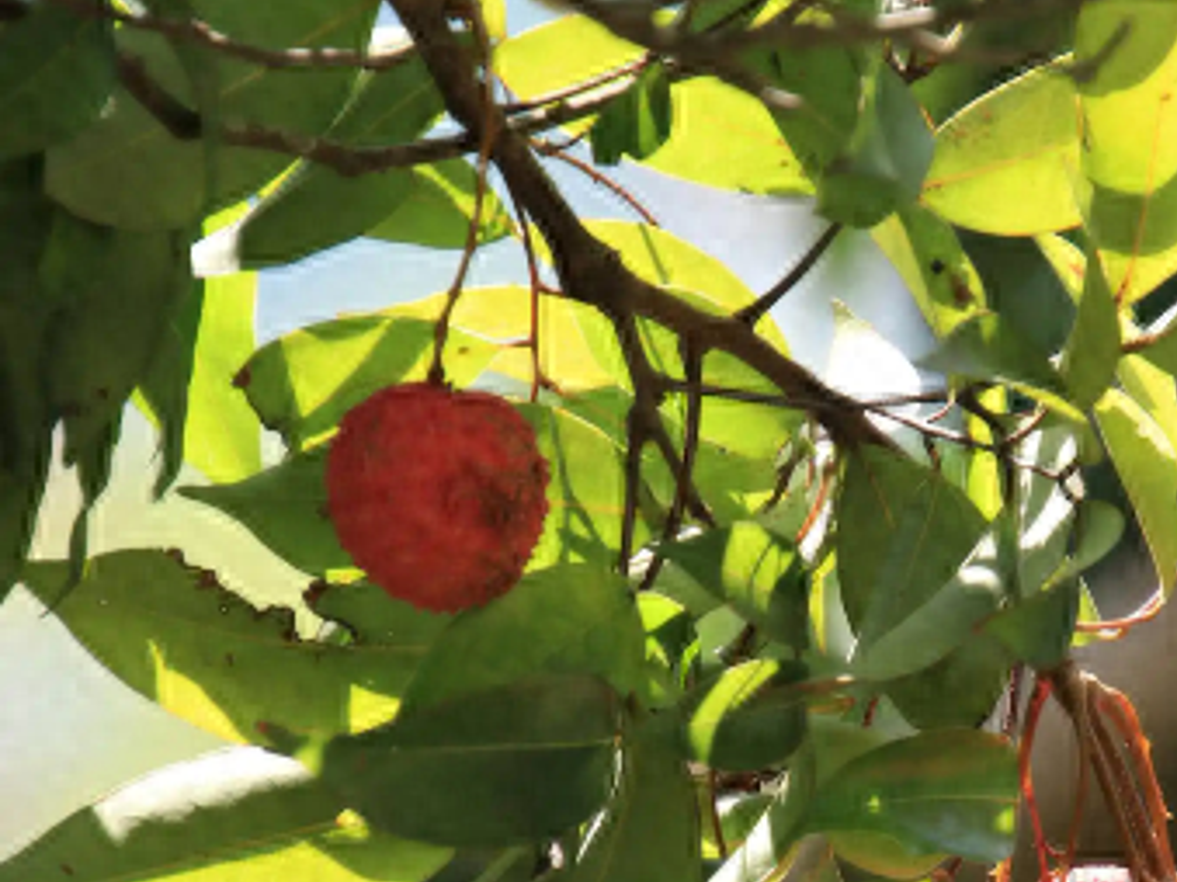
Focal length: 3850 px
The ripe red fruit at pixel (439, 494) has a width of 0.03 metres.
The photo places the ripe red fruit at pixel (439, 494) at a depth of 0.53 metres.
